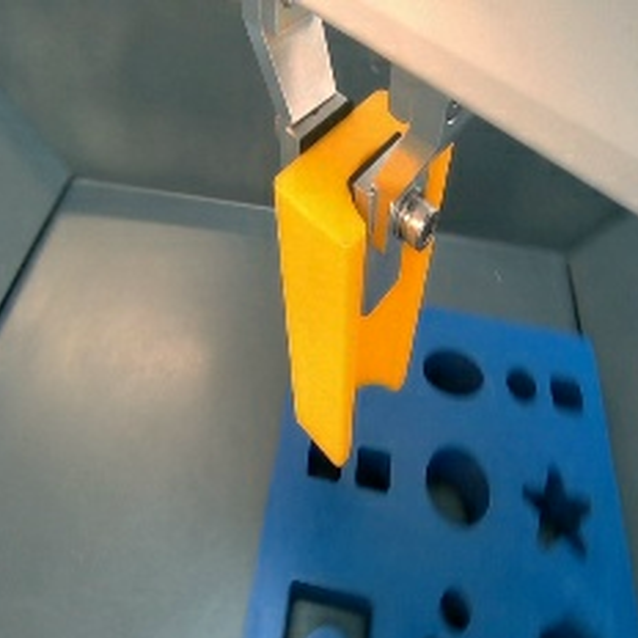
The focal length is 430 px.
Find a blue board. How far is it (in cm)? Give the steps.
Pixel: (471, 540)
Edge pixels: (268, 507), (620, 507)
Apparent size = 620 − 268 = 352 px
Real size ≈ 23.1 cm
Depth = focal length × real size / apparent size = 430 × 23.1 / 352 = 28.2 cm
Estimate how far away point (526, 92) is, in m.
0.067
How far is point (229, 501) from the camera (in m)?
0.326
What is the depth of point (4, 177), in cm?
41.1
